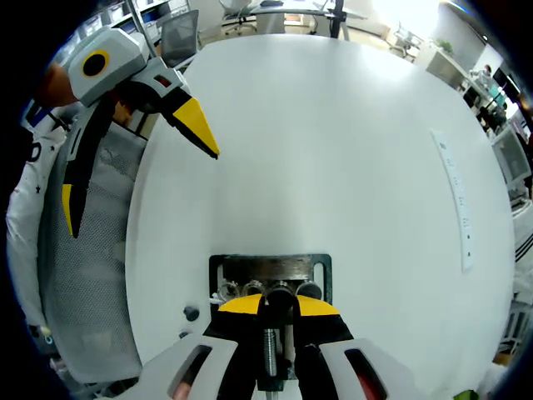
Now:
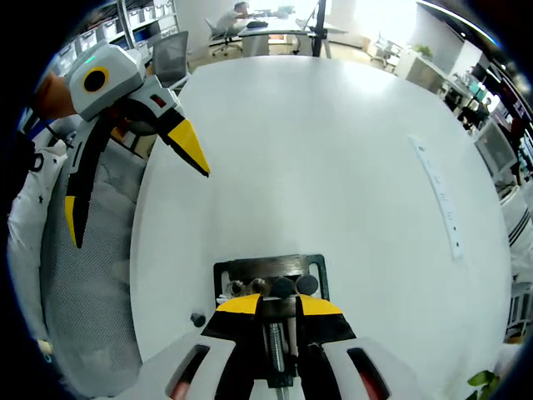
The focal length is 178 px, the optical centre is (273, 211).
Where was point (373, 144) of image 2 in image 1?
[393, 136]
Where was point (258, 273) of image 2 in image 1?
[256, 274]
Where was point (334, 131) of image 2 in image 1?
[352, 117]
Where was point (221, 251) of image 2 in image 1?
[221, 242]
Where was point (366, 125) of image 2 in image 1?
[387, 114]
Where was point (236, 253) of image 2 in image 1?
[236, 246]
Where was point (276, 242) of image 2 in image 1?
[280, 237]
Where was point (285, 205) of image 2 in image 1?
[293, 196]
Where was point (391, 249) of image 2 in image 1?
[403, 254]
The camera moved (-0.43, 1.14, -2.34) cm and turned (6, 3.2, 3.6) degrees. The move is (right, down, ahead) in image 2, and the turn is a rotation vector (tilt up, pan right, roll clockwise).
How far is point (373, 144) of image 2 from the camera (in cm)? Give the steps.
Same point in image 1: (393, 136)
Lens distortion: too large to triangulate
Depth ≈ 28.6 cm
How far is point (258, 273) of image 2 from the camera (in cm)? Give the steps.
Same point in image 1: (256, 274)
Lens distortion: small
Corrected for the turn = (256, 274) rotated by (-6, -3.2, -3.6) degrees = (250, 298)
Disparity in y = 298 - 273 = 25 px
Pixels from centre = 298 - 211 = 87 px
Depth = (focal length · move down - pixels from centre · move ahead) / disparity = (178 · 1.14 - 87 · (-2.34)) / 25 = (202.92 - (-203.58)) / 25 = 406.5 / 25 = 16.3 cm
